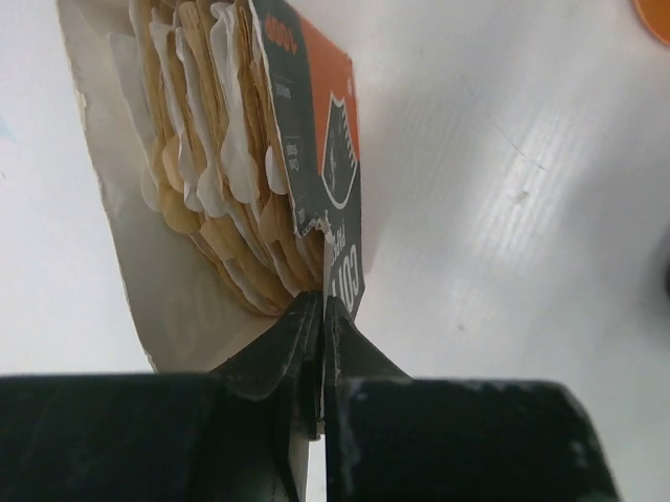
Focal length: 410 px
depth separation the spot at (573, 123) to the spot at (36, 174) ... 1.9 inches
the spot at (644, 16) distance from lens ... 7.7 inches
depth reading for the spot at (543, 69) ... 8.3 inches
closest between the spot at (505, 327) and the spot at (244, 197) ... the spot at (244, 197)
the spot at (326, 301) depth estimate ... 5.1 inches
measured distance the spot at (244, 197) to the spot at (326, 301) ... 1.9 inches
